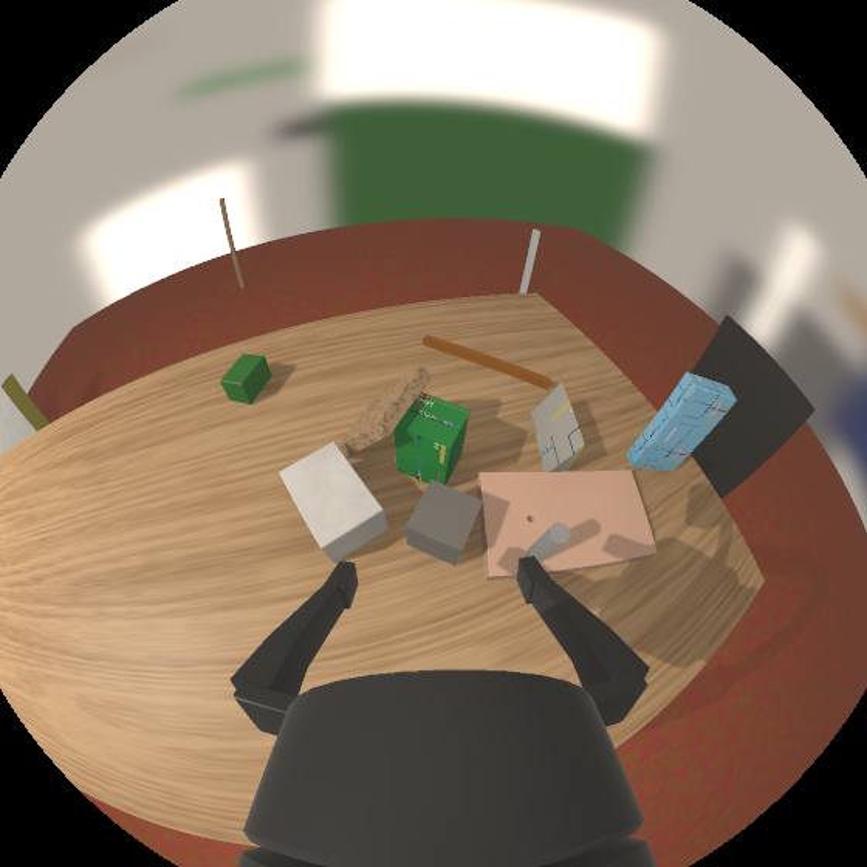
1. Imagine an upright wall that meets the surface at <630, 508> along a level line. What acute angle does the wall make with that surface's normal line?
0°
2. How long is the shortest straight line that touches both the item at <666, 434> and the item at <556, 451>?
8.7 centimetres
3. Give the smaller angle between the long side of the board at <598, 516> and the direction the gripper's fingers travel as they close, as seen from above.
0°
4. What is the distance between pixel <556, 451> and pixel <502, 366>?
13.3 centimetres
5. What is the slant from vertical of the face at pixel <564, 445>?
22°
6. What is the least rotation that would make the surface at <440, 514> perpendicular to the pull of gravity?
0°
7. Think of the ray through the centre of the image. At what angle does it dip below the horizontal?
52°
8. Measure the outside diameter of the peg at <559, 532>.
1.5 centimetres
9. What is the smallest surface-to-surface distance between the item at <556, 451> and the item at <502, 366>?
4.0 centimetres
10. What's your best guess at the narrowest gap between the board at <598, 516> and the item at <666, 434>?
2.0 centimetres
